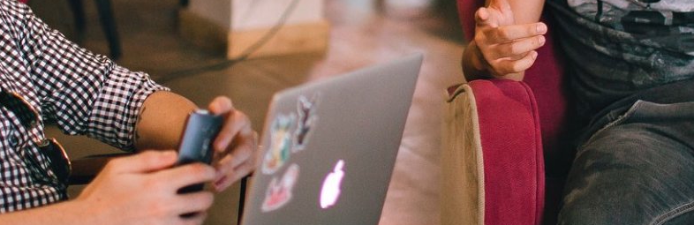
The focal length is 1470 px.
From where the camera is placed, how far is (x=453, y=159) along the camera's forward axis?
2233mm

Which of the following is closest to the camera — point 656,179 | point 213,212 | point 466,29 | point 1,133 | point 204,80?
point 1,133

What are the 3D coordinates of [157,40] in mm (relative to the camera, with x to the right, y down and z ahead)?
(-591, -227, 4637)

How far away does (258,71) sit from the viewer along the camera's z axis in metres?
4.31

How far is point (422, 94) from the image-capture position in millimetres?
4077

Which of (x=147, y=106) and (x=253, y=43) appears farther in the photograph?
(x=253, y=43)

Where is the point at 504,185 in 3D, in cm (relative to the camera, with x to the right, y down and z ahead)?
(22, 10, 208)

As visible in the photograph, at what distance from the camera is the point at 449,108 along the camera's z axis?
2.22m

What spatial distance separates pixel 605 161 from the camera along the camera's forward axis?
2.08 meters

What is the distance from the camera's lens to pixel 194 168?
1475mm

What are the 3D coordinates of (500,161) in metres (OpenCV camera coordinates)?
(0.22, 0.07, 2.08)

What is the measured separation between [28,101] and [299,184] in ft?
1.63

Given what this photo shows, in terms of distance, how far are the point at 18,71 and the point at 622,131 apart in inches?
34.7

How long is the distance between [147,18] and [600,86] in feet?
9.39

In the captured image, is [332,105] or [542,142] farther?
[542,142]

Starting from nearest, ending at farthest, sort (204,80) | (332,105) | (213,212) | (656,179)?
(332,105) → (656,179) → (213,212) → (204,80)

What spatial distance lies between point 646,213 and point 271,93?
216cm

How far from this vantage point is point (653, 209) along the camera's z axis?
201cm

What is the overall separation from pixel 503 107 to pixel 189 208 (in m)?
0.75

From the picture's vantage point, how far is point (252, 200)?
4.40 ft

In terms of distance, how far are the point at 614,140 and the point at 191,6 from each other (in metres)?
2.73

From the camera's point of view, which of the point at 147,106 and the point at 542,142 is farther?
the point at 542,142

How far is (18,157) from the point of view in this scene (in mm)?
1722
